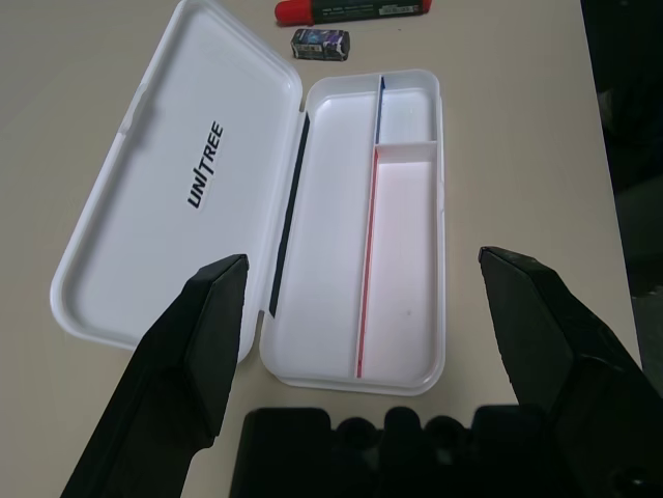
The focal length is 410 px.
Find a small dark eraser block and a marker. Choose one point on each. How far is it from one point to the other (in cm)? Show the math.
Small dark eraser block: pixel (312, 44), depth: about 30.0 cm
Marker: pixel (303, 16), depth: about 34.0 cm
Gap across the image: about 4.5 cm
Depth gap = 34.0 - 30.0 = 4.0 cm
Distance = sqrt(gap across the image^2 + depth gap^2) = sqrt(4.5^2 + 4.0^2) = 6.0 cm
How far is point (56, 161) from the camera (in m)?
0.300
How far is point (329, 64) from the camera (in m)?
0.308
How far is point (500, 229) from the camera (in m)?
0.225
